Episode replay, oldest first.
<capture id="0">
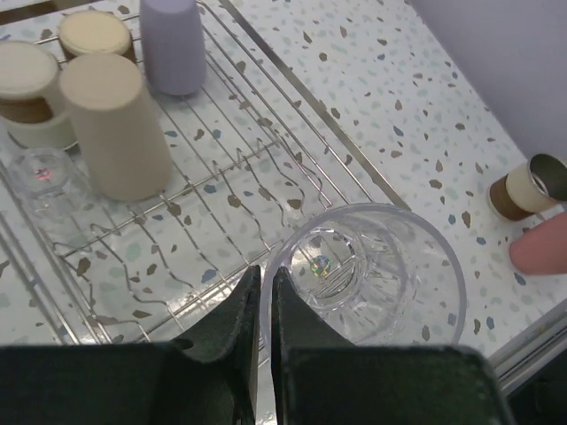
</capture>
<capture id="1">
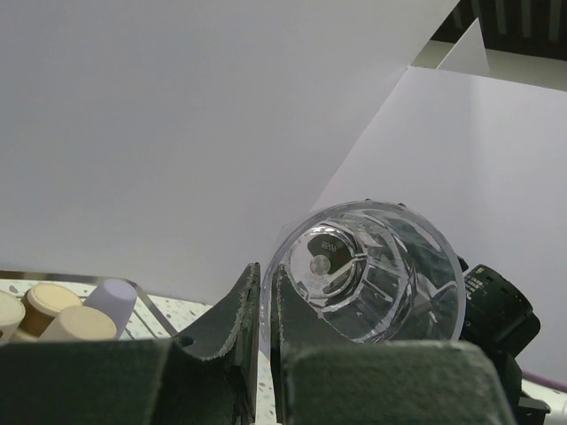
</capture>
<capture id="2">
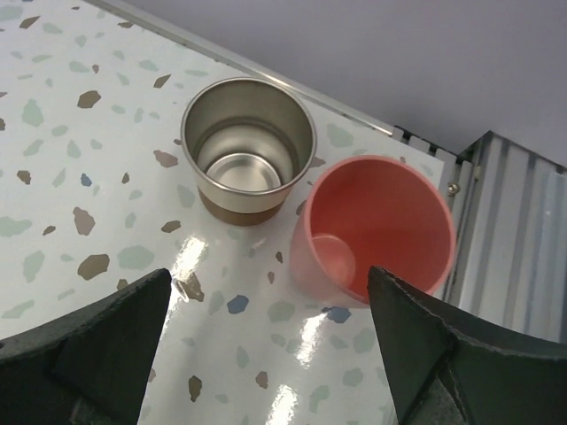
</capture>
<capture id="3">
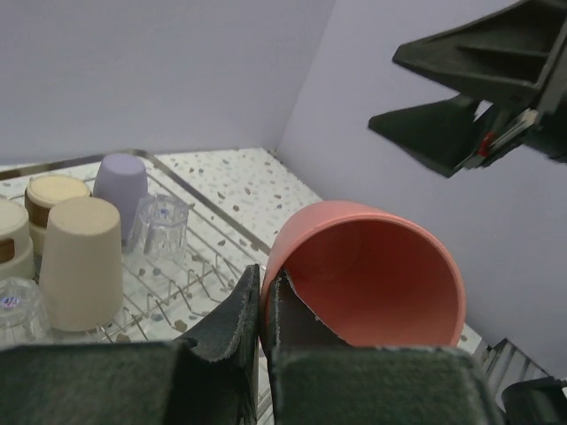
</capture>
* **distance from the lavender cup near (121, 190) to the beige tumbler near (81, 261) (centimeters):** 15
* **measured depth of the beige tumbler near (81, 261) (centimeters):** 33
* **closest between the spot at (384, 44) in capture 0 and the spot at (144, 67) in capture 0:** spot at (144, 67) in capture 0
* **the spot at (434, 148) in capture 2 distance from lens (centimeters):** 35
